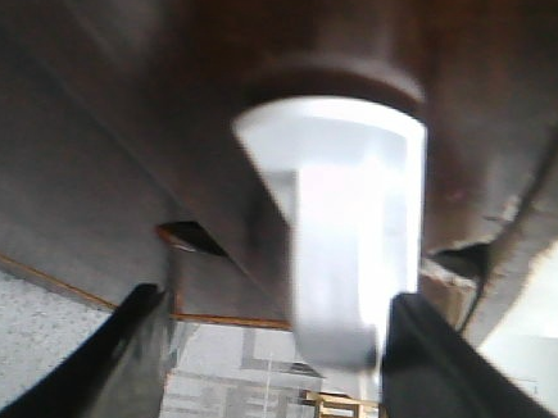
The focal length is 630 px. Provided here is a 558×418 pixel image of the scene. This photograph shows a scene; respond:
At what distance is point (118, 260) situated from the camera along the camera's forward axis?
0.241 meters

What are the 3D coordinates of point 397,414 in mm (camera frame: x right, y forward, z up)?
(20, 109, -34)

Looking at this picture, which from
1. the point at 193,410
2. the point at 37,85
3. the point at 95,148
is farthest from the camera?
the point at 193,410

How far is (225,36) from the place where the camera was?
88 millimetres

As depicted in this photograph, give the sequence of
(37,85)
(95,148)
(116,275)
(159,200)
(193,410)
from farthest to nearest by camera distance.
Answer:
(193,410), (116,275), (159,200), (95,148), (37,85)

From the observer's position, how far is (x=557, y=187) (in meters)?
0.129

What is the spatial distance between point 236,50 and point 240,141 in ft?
0.105

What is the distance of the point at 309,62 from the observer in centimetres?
9.1

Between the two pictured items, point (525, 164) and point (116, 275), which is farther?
point (116, 275)

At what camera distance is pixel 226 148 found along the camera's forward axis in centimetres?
12.5

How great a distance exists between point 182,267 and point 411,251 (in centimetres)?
12.6

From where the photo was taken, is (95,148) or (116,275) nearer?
(95,148)

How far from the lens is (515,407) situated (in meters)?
0.080

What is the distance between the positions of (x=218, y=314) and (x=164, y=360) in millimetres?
224

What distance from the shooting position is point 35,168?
15.4 centimetres

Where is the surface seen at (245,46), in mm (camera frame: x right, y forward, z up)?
(-5, 90, 23)

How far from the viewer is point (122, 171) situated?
0.149 m

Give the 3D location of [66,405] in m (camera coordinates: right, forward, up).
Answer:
(-0.025, 0.076, -0.023)

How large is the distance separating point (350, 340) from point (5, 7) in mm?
82

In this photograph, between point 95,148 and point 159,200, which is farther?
point 159,200

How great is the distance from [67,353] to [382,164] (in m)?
0.279

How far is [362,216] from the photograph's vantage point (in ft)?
0.367
